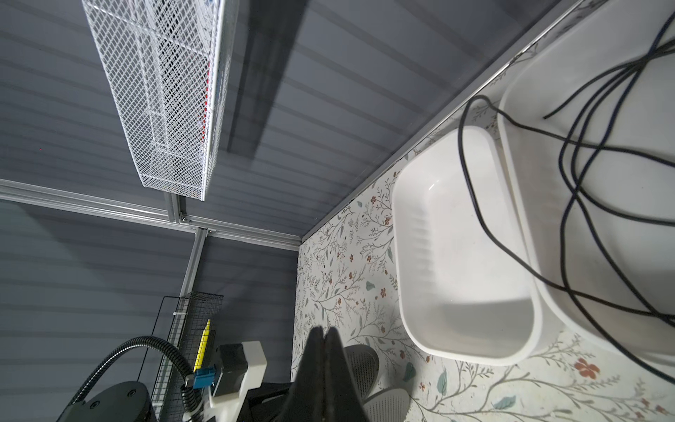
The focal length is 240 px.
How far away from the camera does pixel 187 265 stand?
81.7 cm

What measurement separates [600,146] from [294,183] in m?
0.562

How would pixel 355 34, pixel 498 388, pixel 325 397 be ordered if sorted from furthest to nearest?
pixel 355 34, pixel 498 388, pixel 325 397

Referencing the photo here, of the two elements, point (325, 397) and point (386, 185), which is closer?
point (325, 397)

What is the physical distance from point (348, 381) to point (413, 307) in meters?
0.295

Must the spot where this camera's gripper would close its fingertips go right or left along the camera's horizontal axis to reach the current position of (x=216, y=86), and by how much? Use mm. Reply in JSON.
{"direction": "left", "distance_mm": 126}

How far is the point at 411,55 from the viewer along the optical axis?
0.361 m

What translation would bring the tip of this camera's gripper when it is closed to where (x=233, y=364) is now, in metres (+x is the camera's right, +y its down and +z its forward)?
(-0.085, 0.089, 0.128)

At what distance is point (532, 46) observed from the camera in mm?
302

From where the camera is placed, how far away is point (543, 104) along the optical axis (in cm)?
25.8

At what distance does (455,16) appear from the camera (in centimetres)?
31.5

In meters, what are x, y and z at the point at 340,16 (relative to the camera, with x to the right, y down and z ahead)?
(0.020, -0.238, 0.317)

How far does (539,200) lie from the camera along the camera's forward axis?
225mm

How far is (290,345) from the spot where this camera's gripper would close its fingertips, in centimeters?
88.8

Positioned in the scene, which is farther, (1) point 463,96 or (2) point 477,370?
(1) point 463,96

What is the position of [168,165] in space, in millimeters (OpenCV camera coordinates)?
(-253, -60, 382)

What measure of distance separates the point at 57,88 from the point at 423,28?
615 mm

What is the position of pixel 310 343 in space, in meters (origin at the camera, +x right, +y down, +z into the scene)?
(-0.005, 0.045, 0.082)

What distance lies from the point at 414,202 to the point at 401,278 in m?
0.122

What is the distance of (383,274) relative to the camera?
1.541 ft

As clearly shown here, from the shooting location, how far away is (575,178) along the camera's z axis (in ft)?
0.748

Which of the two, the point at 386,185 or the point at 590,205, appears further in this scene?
the point at 386,185

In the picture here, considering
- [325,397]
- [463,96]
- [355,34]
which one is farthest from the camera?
[463,96]

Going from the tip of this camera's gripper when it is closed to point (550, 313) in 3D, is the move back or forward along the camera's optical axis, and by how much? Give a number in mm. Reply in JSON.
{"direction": "forward", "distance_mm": 101}

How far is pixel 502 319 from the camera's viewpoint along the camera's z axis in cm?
26.5

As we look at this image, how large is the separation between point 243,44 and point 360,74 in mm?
184

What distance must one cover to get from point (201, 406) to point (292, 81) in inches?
16.42
